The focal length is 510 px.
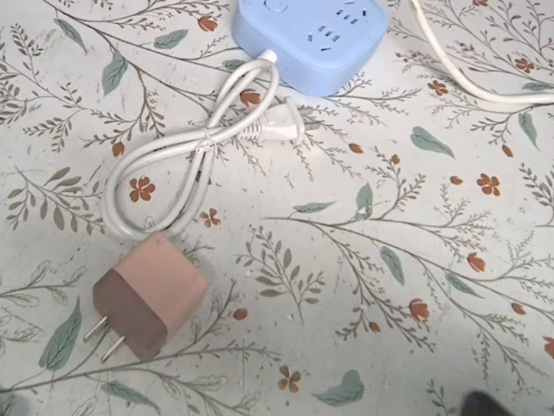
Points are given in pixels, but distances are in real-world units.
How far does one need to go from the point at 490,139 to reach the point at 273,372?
0.767 ft

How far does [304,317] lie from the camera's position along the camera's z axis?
0.303m

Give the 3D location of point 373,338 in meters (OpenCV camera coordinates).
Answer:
(0.050, 0.064, 0.307)

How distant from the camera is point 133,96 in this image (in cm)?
34.1

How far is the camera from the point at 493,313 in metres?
0.335

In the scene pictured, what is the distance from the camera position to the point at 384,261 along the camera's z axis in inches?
13.06

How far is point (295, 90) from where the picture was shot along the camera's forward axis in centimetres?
37.9

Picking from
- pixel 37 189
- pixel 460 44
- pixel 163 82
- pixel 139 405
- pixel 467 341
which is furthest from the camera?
pixel 460 44

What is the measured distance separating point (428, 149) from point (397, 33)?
110 millimetres

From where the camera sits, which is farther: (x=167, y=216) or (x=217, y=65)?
(x=217, y=65)

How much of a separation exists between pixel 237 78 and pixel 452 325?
0.633 feet

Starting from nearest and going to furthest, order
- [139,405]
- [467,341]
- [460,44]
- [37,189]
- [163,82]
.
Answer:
[139,405] → [37,189] → [467,341] → [163,82] → [460,44]

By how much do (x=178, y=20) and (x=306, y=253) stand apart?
0.643 ft

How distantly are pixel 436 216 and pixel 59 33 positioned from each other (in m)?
0.287

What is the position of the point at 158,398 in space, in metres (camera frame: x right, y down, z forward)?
(-0.060, 0.086, 0.263)

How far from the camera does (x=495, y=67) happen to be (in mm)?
444

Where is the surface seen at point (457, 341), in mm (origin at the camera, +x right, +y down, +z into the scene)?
(96, 66, 320)

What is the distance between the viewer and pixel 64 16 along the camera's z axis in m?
0.358

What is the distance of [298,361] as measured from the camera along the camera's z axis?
29.1 centimetres

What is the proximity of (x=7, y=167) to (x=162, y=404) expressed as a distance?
0.157m

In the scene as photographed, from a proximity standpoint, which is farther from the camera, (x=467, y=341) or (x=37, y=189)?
(x=467, y=341)

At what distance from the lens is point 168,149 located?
1.046 ft
